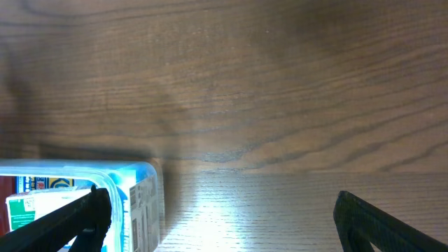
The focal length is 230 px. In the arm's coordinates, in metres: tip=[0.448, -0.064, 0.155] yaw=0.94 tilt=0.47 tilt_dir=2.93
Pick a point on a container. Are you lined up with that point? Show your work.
Container: at (115, 176)
Going straight down, the gripper lands at: (252, 155)
Gap right in the picture ~ -0.127 m
Gap up in the picture ~ -0.016 m
Picture right, in the arm's axes = (cos(yaw), sin(yaw)) = (cos(0.94), sin(0.94)) = (0.590, 0.808)
Picture up, in the arm's axes = (-sin(yaw), cos(yaw)) = (-0.808, 0.590)
Move = gap right * picture right + gap up * picture up = -0.127 * (0.590, 0.808) + (-0.016) * (-0.808, 0.590) = (-0.062, -0.112) m
New position = tip + move = (0.448, -0.064) + (-0.062, -0.112) = (0.386, -0.176) m
Length of the move = sqrt((-0.062)**2 + (-0.112)**2) = 0.128 m
Lined up (within 0.02 m)? 0.128 >= 0.02, so no
